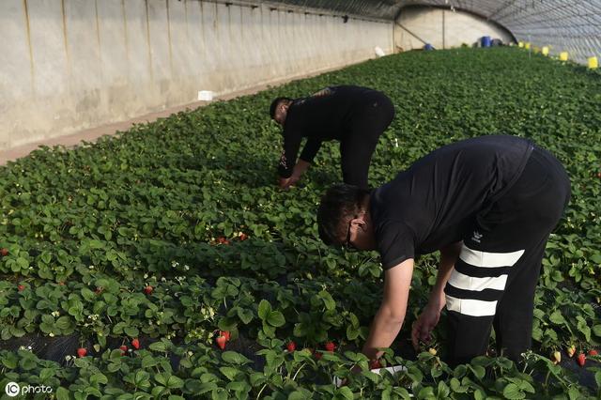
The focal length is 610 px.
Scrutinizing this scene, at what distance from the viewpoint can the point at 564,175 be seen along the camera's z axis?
268 cm

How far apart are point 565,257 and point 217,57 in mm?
14393

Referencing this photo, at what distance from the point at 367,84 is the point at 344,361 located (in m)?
15.6

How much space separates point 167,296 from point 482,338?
1.87 meters

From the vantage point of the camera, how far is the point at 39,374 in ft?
8.87

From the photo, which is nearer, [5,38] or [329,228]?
[329,228]

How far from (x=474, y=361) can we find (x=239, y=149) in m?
6.06

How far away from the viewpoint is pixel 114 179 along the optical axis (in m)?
6.96

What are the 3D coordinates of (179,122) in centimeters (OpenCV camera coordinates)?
(-216, -139, 1093)

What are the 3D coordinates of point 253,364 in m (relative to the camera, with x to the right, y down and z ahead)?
(-0.26, 0.91, 3.37)

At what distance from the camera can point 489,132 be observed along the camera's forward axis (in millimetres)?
9008

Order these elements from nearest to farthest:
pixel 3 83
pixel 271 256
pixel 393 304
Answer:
pixel 393 304
pixel 271 256
pixel 3 83

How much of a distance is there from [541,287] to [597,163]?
3879 millimetres

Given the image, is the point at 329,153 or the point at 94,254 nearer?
the point at 94,254

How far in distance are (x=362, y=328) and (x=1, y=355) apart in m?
1.82

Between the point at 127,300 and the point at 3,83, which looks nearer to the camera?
the point at 127,300

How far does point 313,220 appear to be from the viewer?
200 inches

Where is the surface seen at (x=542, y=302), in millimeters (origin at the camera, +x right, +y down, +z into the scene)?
(1372, 583, 3467)

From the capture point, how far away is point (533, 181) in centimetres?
256

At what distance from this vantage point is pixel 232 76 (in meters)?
18.3

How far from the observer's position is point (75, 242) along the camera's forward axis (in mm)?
4867

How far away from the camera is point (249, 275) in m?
4.41

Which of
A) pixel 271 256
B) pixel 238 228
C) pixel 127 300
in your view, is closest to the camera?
pixel 127 300
